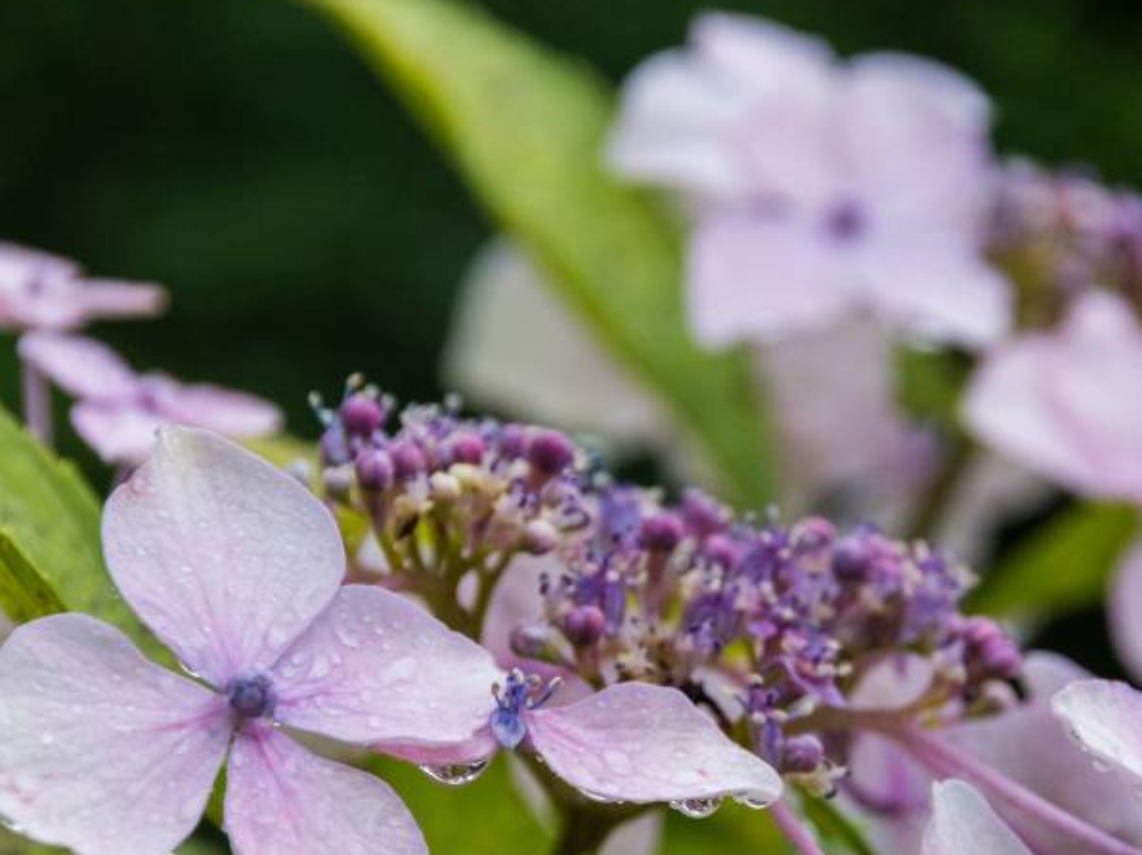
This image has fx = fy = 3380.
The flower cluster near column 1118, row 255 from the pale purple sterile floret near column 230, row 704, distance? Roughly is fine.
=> 16 cm
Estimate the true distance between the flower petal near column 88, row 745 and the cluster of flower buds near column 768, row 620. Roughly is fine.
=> 5 cm
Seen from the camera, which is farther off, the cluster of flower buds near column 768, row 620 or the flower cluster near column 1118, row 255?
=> the flower cluster
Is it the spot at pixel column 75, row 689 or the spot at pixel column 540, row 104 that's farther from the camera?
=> the spot at pixel column 540, row 104
